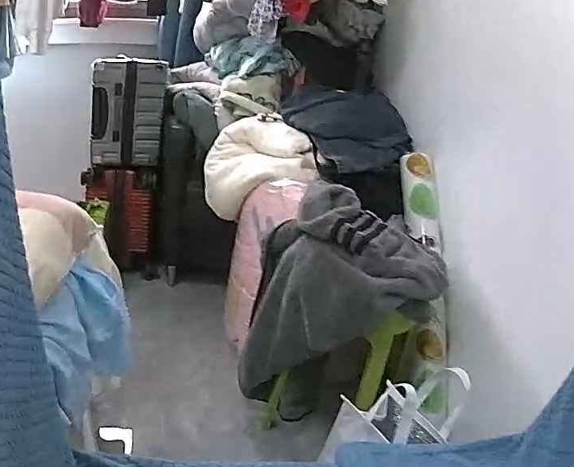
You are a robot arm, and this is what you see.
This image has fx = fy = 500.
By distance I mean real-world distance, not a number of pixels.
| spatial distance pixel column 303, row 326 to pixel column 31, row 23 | 1.04 m |
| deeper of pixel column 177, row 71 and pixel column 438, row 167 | Pixel column 177, row 71 |
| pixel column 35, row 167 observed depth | 2.15 m |
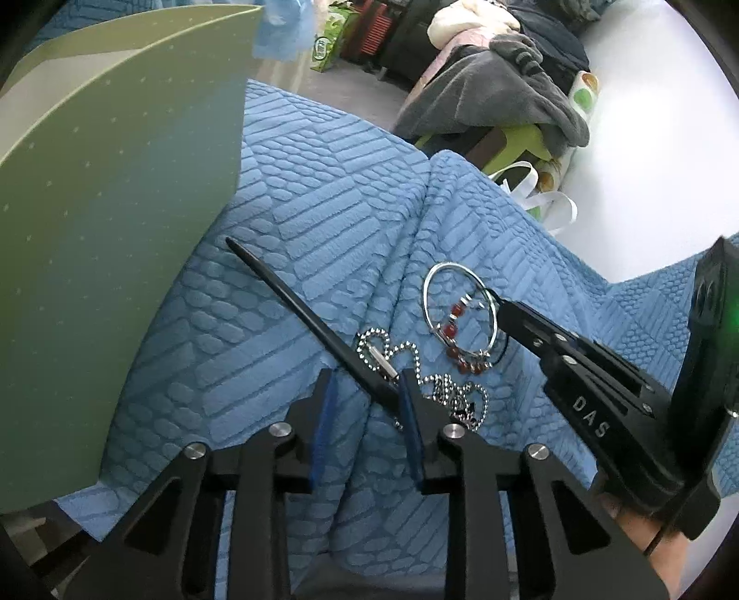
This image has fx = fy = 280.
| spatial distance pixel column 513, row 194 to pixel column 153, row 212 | 0.46 m |
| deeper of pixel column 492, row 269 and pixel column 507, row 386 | Pixel column 492, row 269 |
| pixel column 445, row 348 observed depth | 0.16 m |
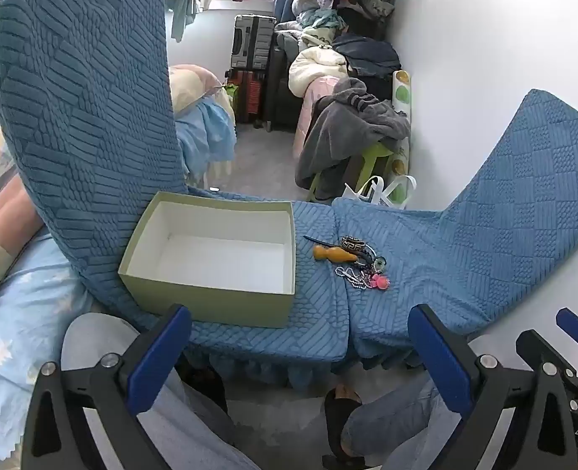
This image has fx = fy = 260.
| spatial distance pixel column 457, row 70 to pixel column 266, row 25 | 1.22 m |
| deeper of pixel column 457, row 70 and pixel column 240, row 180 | Pixel column 240, row 180 |
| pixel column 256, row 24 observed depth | 1.24 m |
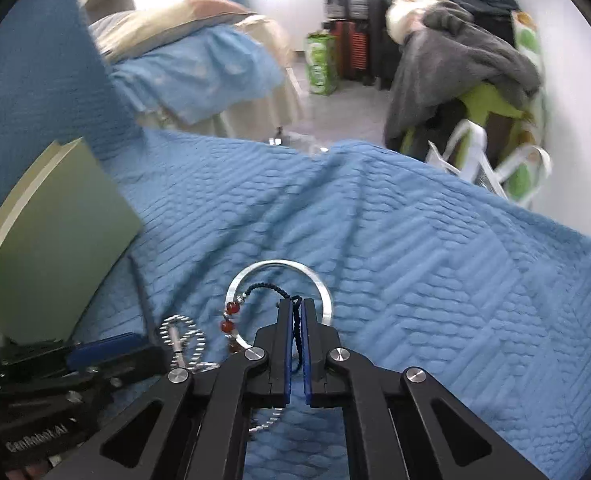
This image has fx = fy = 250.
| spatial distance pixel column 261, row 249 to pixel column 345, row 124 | 1.03 m |
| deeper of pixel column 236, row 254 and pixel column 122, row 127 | Pixel column 122, row 127 |
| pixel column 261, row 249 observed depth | 0.17 m |
